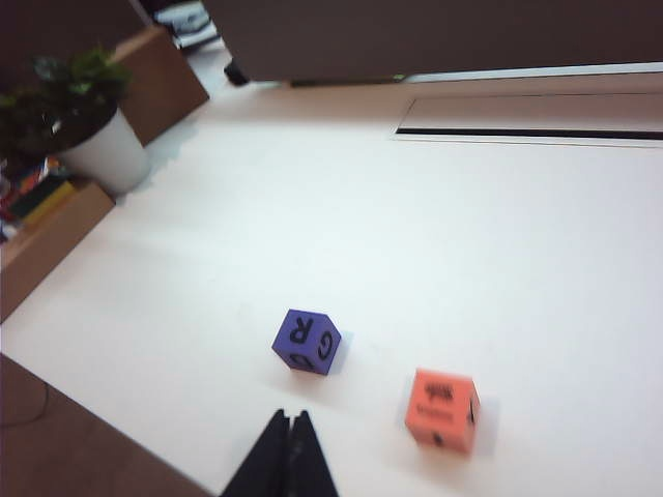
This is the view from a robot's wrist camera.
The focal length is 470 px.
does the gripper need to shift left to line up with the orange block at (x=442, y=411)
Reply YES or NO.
NO.

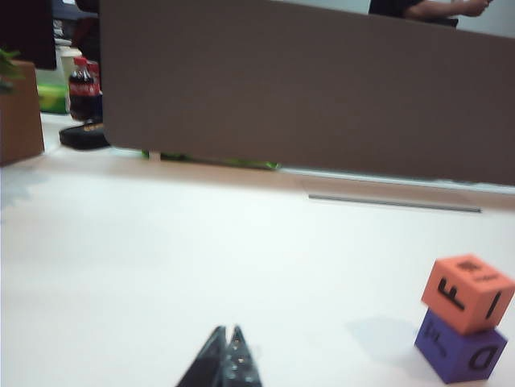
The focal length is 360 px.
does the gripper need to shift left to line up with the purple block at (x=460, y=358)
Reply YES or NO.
NO.

